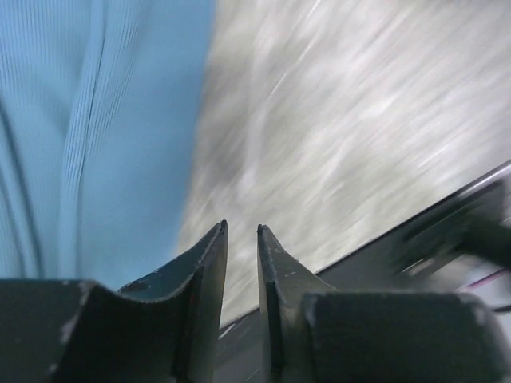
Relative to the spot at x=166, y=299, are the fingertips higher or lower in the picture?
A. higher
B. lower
A

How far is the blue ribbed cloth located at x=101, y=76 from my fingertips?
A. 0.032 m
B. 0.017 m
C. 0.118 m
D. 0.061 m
C

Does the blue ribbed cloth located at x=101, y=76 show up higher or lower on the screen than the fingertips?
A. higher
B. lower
A

